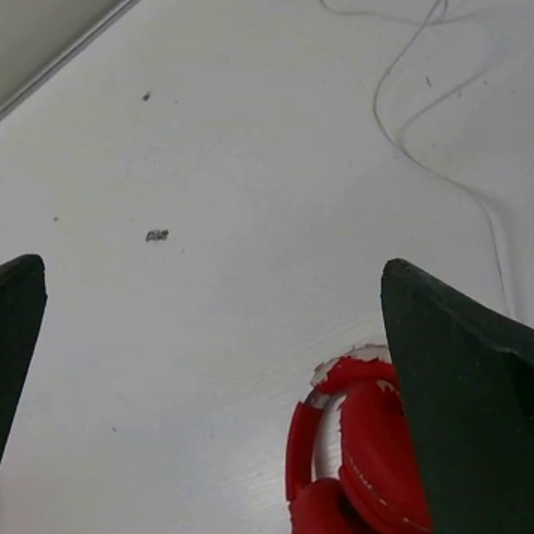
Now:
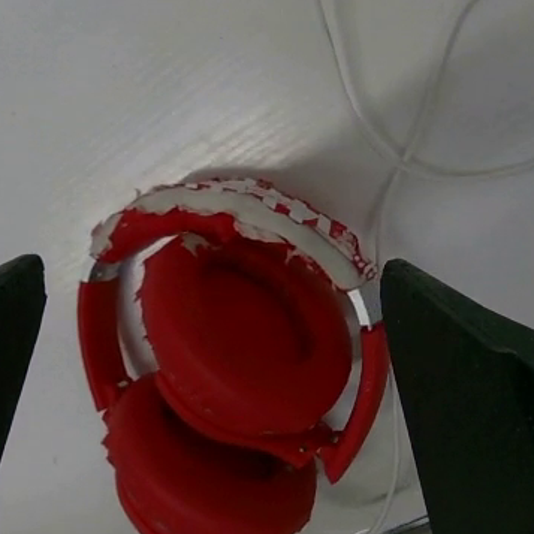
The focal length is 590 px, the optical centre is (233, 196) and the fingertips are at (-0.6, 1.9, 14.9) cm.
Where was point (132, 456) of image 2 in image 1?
[311, 520]
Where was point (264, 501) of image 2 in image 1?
out of view
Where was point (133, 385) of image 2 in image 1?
[320, 479]
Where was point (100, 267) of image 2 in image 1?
[315, 394]
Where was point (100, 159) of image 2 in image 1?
[332, 323]
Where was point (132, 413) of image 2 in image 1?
[315, 496]
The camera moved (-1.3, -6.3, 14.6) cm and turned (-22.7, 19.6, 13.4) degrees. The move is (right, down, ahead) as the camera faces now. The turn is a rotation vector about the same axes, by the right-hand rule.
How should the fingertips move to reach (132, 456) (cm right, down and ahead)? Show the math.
In image 1: (311, 520)
Lens distortion: small
With the camera's turn undone = (311, 520) rotated by (22.7, -19.6, -13.4) degrees = (148, 258)
Shift in y = 258 - 456 = -198 px
Pixels from centre = 258 - 196 = 62 px
Depth = (focal length * move down - pixels from centre * move ahead) / shift = (590 * (-6.3) - 62 * 14.6) / (-198) = (-3717 - 905.2) / (-198) = -4622.2 / (-198) = 23.3 cm
Right of the camera = (x - centre x) * depth / focal length = (132 - 233) * 23.3 / 590 = -4.0 cm
Down from the camera = (y - centre y) * depth / focal length = (456 - 196) * 23.3 / 590 = 10.3 cm
Offset = (right, down, depth) - fingertips = (-4.0, 10.3, 23.3) - (-0.6, 1.9, 14.9) = (-3.4, 8.4, 8.4) cm
If I closed now, would that point be between the fingertips? no
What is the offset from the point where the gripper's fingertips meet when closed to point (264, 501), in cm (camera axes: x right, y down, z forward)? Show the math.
In image 1: out of view, so can't triangulate
Depth: about 21.9 cm
Right of the camera: about 1.2 cm
Down from the camera: about 11.5 cm
Offset = (right, down, depth) - fingertips = (1.2, 11.5, 21.9) - (-0.6, 1.9, 14.9) = (1.8, 9.6, 7.0) cm
If I closed now, would that point be between the fingertips? no
